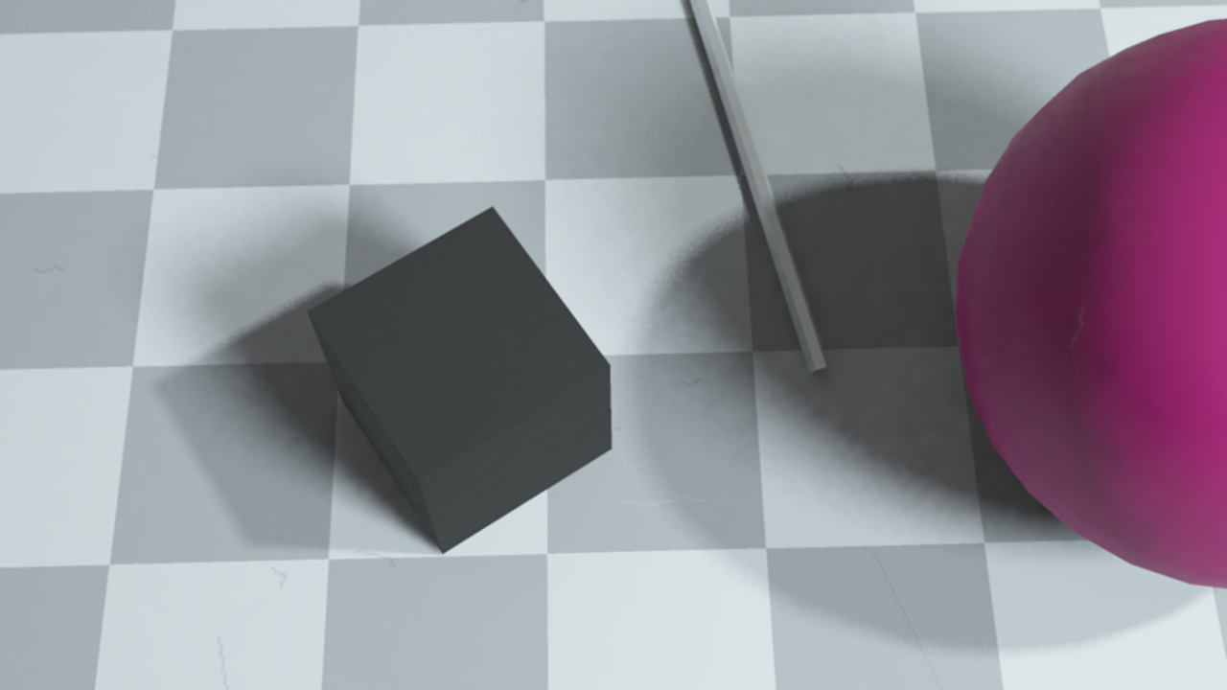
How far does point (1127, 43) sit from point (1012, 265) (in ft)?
0.31

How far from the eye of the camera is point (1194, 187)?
18.0 centimetres

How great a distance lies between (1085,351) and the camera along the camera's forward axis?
186 millimetres

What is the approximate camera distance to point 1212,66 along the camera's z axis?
0.19 m

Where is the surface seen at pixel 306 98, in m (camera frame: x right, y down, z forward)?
(-0.051, -0.041, 0.269)

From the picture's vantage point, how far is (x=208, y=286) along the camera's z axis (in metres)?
0.25

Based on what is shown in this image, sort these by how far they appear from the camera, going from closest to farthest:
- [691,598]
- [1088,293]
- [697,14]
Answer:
1. [1088,293]
2. [691,598]
3. [697,14]

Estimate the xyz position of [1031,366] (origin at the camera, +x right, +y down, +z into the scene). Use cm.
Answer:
(5.0, 0.3, 19.3)

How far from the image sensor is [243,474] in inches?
9.45

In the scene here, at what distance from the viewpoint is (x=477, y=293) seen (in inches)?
8.64

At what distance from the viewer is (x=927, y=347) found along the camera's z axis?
248 millimetres

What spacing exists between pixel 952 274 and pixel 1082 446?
0.219 feet

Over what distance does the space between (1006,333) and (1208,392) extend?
2.7 cm

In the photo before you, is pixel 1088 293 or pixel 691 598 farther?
pixel 691 598

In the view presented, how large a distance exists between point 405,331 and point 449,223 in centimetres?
4.5

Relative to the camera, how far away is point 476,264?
8.72 inches

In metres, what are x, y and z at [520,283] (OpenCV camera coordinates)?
(-0.013, -0.008, 0.220)

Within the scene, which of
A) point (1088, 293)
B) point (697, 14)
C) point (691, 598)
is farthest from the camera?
point (697, 14)

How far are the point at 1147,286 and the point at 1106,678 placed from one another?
0.232 feet

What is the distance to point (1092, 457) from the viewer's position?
19.1cm

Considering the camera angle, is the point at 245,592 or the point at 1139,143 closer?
the point at 1139,143

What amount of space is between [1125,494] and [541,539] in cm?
8.5

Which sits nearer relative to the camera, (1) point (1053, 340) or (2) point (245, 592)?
(1) point (1053, 340)
